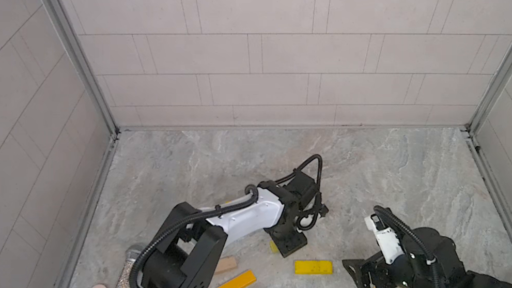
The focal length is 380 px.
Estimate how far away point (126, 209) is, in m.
1.033
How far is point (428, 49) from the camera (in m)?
1.045
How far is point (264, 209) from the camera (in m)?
0.654
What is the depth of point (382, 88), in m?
1.169
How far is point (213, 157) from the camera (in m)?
1.151
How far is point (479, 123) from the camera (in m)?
1.228
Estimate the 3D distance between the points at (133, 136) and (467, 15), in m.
1.021
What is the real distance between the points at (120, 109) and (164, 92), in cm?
16.4
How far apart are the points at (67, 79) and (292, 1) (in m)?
0.643
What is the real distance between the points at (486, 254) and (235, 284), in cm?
62.6
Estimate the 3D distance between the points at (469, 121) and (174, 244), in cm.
107.0
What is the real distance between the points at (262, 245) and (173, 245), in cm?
42.8
